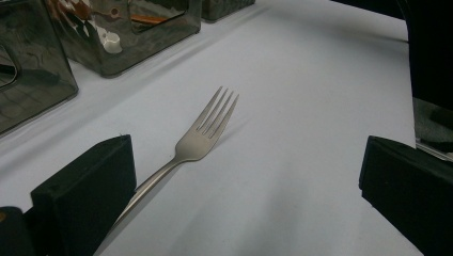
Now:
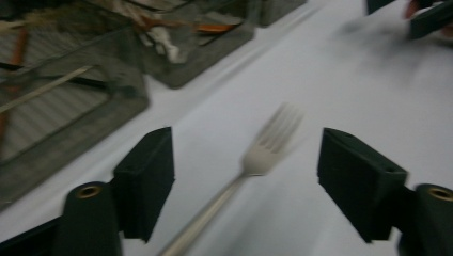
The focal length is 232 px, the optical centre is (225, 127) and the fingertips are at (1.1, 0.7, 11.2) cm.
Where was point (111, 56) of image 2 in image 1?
[16, 32]
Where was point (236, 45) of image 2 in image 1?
[180, 38]
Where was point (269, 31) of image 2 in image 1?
[216, 26]
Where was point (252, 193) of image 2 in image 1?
[184, 179]
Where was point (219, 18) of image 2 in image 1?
[163, 12]
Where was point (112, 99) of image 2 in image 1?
[22, 82]
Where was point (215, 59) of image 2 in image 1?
[155, 50]
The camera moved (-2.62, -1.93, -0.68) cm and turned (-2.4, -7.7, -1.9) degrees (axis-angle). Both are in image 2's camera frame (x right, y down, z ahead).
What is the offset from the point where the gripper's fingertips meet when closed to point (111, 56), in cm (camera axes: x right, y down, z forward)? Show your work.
In image 1: (16, 32)
Lens distortion: small
With the camera's turn undone = (16, 32) rotated by (2.4, 7.7, 1.9) degrees = (67, 25)
Parallax in x = 67 - 111 = -44 px
Pixels from centre = 67 - 225 = -158 px
Depth = (focal length × move right - pixels from centre × move ahead) / parallax = (232 × (-2.62) - (-158) × (-0.68)) / (-44) = (-607.84 - 107.44) / (-44) = -715.28 / (-44) = 16.3 cm
Right of the camera = (x - centre x) × depth / focal length = (111 - 225) × 16.3 / 232 = -8.0 cm
Down from the camera = (y - centre y) × depth / focal length = (56 - 127) × 16.3 / 232 = -5.0 cm
From the fingertips = (right, down, depth) - fingertips = (-8.0, -5.0, 16.3) - (1.1, 0.7, 11.2) = (-9.1, -5.7, 5.1) cm
If I closed now, would that point be between the fingertips? no
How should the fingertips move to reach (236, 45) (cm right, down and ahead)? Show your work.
In image 1: (180, 38)
Lens distortion: small
With the camera's turn undone = (180, 38) rotated by (2.4, 7.7, 1.9) degrees = (214, 27)
Parallax in x = 214 - 236 = -22 px
Pixels from centre = 214 - 225 = -11 px
Depth = (focal length × move right - pixels from centre × move ahead) / parallax = (232 × (-2.62) - (-11) × (-0.68)) / (-22) = (-607.84 - 7.48) / (-22) = -615.32 / (-22) = 28.0 cm
Right of the camera = (x - centre x) × depth / focal length = (236 - 225) × 28.0 / 232 = 1.3 cm
Down from the camera = (y - centre y) × depth / focal length = (45 - 127) × 28.0 / 232 = -9.9 cm
From the fingertips = (right, down, depth) - fingertips = (1.3, -9.9, 28.0) - (1.1, 0.7, 11.2) = (0.2, -10.6, 16.8) cm
If I closed now, would that point be between the fingertips? no
